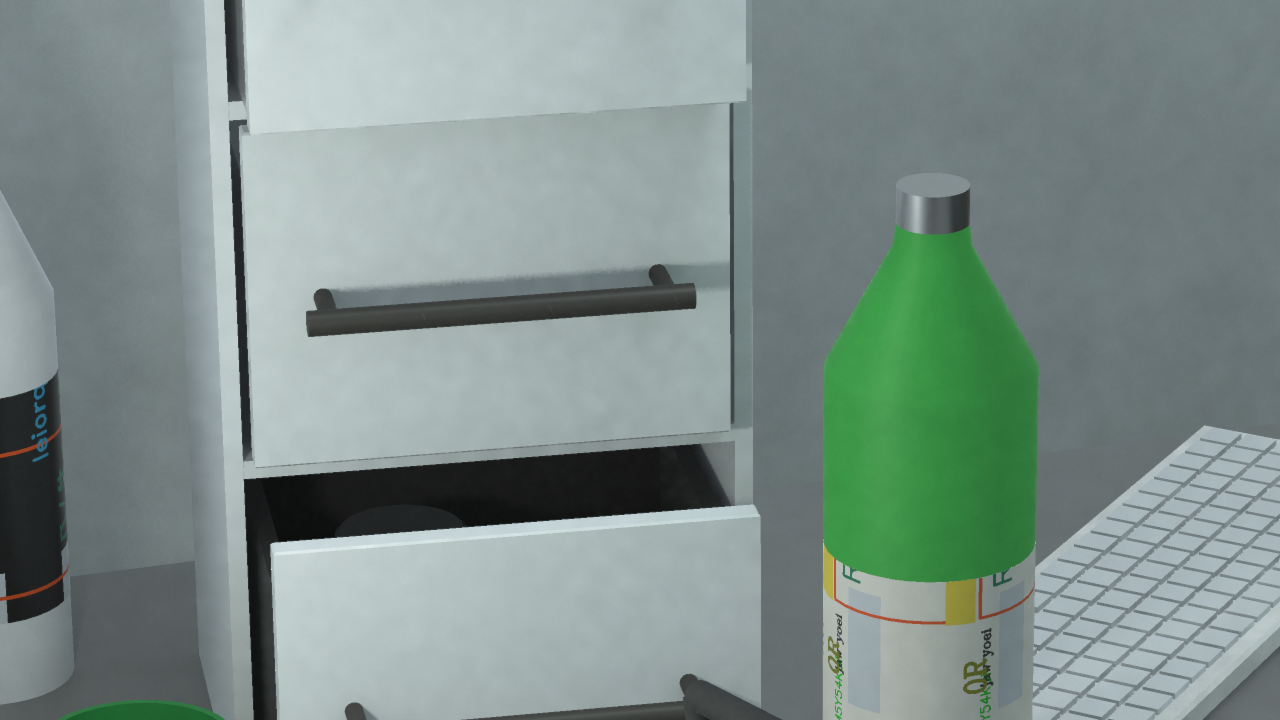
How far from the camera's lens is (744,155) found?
2.185m

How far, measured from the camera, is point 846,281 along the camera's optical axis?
9.610ft

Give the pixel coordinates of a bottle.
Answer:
[930,482]

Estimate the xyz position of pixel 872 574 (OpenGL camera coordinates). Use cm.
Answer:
(9.5, -8.8, -211.1)

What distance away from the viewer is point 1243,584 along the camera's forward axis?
2.438m

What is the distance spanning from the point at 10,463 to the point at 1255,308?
0.942m

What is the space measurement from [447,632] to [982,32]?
847 mm

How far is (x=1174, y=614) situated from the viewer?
2414 millimetres

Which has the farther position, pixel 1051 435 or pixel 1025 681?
pixel 1051 435

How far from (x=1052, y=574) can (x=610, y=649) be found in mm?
350

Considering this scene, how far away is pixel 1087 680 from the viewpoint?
234.0cm

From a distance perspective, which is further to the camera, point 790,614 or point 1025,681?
point 790,614

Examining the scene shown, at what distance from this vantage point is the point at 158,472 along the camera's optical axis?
112.08 inches

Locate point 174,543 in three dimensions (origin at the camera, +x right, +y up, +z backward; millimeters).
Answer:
(-258, -102, -2865)

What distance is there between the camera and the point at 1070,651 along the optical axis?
7.775 ft

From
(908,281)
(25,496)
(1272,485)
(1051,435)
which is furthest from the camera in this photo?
(1051,435)

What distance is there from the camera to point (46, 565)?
7.740ft

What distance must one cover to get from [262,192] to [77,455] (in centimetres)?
71.6
